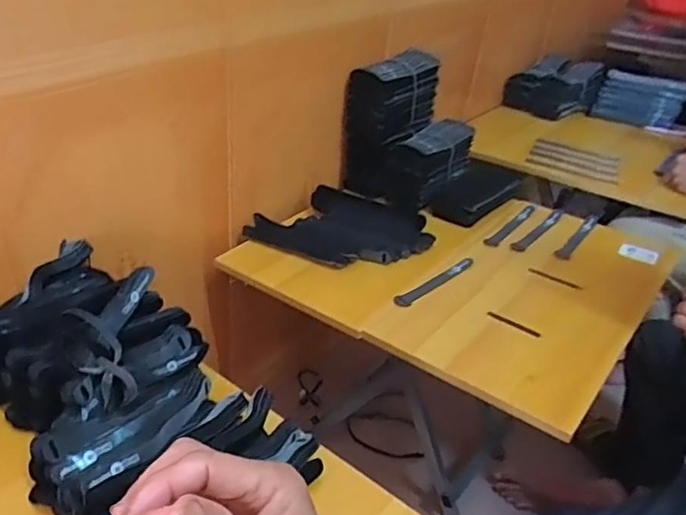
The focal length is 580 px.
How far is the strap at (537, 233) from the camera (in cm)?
106.1
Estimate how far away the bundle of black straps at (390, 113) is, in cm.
113.9
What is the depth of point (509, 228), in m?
1.074
